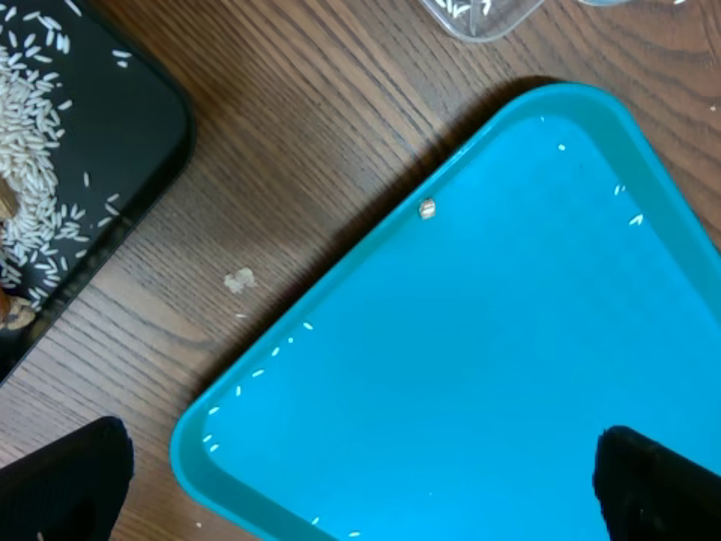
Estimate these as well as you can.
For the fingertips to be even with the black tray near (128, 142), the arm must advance 14.4 cm.
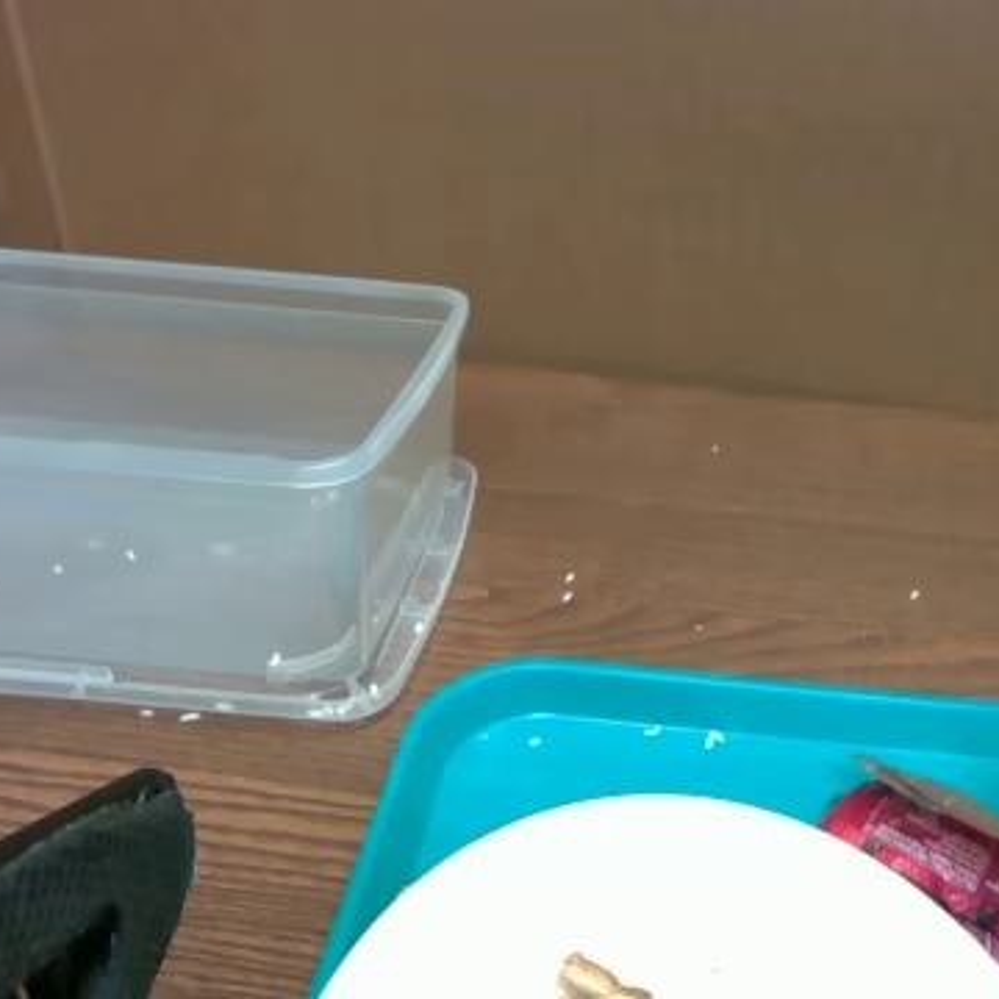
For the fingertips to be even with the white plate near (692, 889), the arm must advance 11.4 cm.
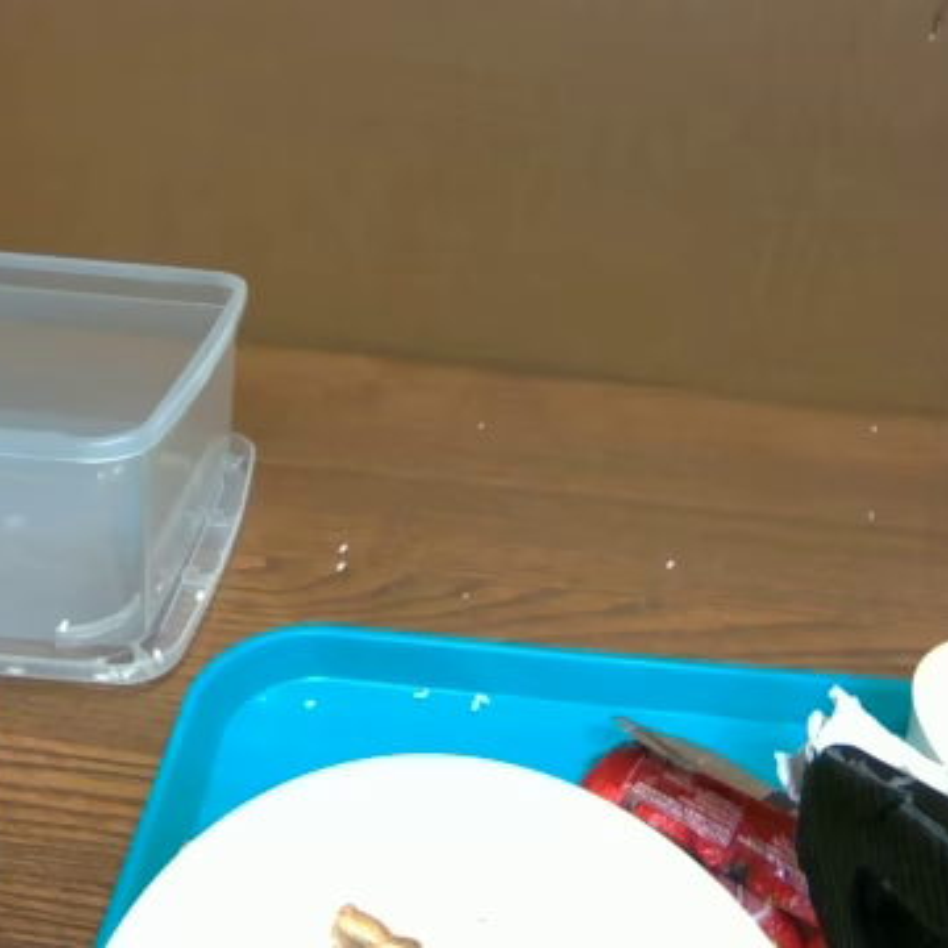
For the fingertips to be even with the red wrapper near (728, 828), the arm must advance 12.5 cm.
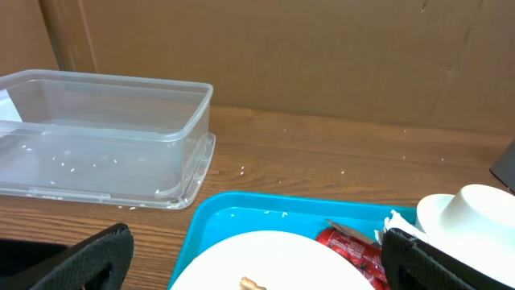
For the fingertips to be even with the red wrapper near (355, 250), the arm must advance 12.9 cm.
